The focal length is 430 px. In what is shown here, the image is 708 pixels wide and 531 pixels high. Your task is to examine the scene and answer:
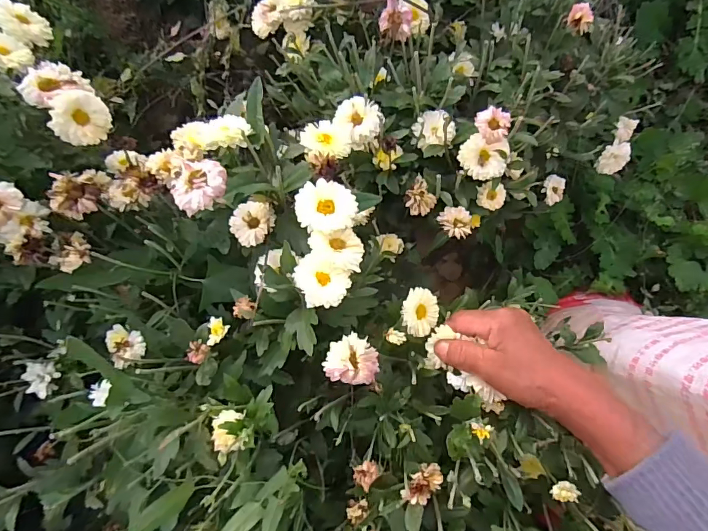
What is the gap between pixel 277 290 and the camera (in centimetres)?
35.6

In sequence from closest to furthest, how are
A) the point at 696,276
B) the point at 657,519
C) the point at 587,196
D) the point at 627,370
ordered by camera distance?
1. the point at 657,519
2. the point at 627,370
3. the point at 696,276
4. the point at 587,196

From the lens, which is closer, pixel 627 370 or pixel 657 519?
pixel 657 519

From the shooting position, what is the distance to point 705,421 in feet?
1.07

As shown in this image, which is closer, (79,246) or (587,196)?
(79,246)

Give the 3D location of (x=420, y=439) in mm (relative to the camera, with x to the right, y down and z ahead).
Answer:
(56, 145, 352)

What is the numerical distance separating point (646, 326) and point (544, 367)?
210mm

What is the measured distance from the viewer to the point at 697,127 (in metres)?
0.77

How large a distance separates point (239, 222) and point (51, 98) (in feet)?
0.53

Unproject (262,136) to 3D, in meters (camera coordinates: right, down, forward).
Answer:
(-0.079, -0.113, 0.384)

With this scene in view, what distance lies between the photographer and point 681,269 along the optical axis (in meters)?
0.60

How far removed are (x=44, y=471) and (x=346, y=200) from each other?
32.4 cm

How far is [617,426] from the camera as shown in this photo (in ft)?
0.88

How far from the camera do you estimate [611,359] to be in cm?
40.7

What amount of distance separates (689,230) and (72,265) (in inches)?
31.46

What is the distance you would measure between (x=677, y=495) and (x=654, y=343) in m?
0.18

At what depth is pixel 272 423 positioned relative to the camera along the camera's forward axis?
37.1cm

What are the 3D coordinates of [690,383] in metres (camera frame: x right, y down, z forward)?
(0.276, 0.097, 0.324)

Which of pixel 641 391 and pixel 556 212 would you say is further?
pixel 556 212

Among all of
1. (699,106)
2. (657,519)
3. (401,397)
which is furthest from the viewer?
(699,106)

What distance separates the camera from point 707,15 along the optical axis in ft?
2.37

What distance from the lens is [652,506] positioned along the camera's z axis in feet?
0.82
